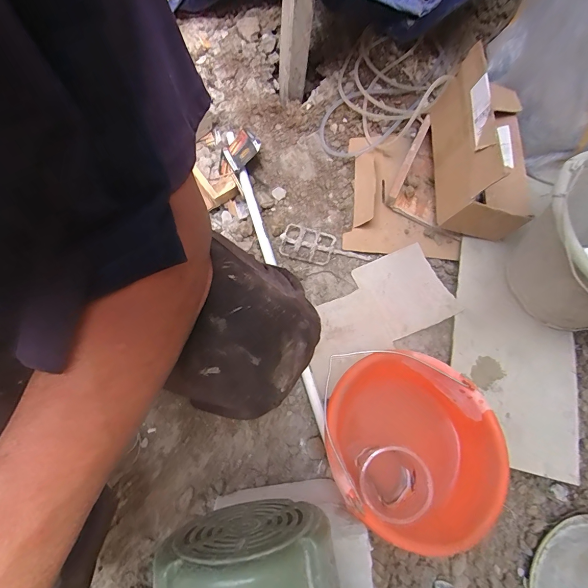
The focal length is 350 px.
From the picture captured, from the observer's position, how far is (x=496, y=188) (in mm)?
707

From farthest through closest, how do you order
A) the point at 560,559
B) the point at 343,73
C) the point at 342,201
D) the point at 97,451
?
the point at 343,73, the point at 342,201, the point at 560,559, the point at 97,451

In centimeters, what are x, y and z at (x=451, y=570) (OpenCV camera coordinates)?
(26.7, 47.0, 58.8)

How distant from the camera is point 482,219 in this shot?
2.213 ft

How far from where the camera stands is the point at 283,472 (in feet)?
1.983

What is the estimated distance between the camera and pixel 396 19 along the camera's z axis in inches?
36.71

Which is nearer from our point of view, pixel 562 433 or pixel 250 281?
pixel 250 281

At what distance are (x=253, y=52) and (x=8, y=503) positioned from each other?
1.094 m

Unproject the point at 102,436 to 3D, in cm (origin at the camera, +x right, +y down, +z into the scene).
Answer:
(-10.6, 7.9, 19.2)

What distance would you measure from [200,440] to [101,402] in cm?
49.6

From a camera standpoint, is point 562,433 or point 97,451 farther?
point 562,433

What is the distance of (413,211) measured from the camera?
2.518 feet

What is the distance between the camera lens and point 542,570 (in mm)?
571

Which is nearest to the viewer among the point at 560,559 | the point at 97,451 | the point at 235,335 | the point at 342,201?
the point at 97,451

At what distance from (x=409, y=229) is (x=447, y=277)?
0.132 metres

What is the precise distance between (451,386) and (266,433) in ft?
1.086

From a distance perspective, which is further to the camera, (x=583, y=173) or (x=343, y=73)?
(x=343, y=73)

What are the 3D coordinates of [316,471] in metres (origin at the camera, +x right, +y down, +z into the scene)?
(0.038, 0.305, 0.595)

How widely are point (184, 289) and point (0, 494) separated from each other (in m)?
0.139

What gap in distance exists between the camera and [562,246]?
0.520 meters

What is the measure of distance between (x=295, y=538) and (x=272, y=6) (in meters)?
1.286

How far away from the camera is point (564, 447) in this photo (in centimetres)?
57.9

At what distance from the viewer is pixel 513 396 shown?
613mm
